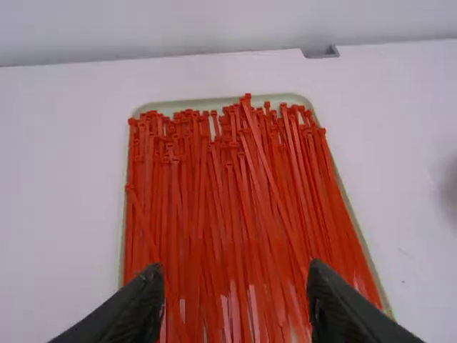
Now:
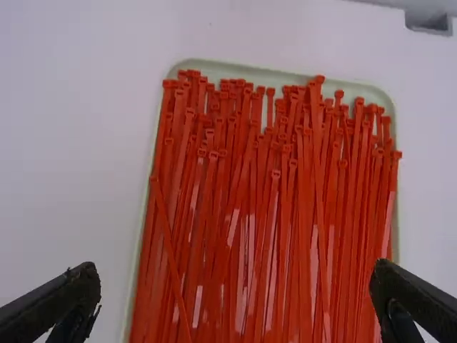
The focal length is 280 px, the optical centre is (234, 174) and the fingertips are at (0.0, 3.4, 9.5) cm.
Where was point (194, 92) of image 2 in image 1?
[154, 123]
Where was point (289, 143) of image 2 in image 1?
[235, 141]
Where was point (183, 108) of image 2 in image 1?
[146, 134]
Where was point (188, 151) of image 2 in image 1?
[155, 161]
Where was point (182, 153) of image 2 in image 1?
[149, 163]
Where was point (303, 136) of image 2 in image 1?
[245, 134]
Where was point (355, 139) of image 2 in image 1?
[287, 129]
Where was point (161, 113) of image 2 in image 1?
[129, 142]
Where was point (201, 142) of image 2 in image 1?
[164, 154]
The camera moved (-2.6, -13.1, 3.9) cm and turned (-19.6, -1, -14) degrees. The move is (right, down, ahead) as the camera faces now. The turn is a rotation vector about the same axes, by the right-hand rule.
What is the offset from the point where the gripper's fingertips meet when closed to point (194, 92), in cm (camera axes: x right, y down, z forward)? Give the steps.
Same point in image 1: (154, 123)
Lens distortion: small
Without the rotation = (154, 123) rotated by (19.6, 1, 14) degrees = (177, -7)
Disparity in y = -7 - 92 = -99 px
Pixels from centre = -7 - 174 = -181 px
Depth = (focal length * move down - pixels from centre * move ahead) / disparity = (280 * (-13.1) - (-181) * 3.9) / (-99) = (-3668 - (-705.9)) / (-99) = -2962.1 / (-99) = 29.9 cm
Right of the camera = (x - centre x) * depth / focal length = (194 - 234) * 29.9 / 280 = -4.3 cm
Down from the camera = (y - centre y) * depth / focal length = (92 - 174) * 29.9 / 280 = -8.8 cm
Offset = (right, down, depth) - fingertips = (-4.3, -8.8, 29.9) - (0.0, 3.4, 9.5) = (-4.3, -12.2, 20.4) cm
Between the fingers? no
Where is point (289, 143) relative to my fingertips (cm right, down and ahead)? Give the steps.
Same point in image 1: (235, 141)
Lens distortion: small
Without the rotation = (235, 141) rotated by (19.6, 1, 14) degrees = (262, 39)
Disparity in y = 39 - 143 = -104 px
Pixels from centre = 39 - 174 = -135 px
Depth = (focal length * move down - pixels from centre * move ahead) / disparity = (280 * (-13.1) - (-135) * 3.9) / (-104) = (-3668 - (-526.5)) / (-104) = -3141.5 / (-104) = 30.2 cm
Right of the camera = (x - centre x) * depth / focal length = (289 - 234) * 30.2 / 280 = 5.9 cm
Down from the camera = (y - centre y) * depth / focal length = (143 - 174) * 30.2 / 280 = -3.3 cm
Offset = (right, down, depth) - fingertips = (5.9, -3.3, 30.2) - (0.0, 3.4, 9.5) = (5.9, -6.7, 20.7) cm
Between the fingers? no
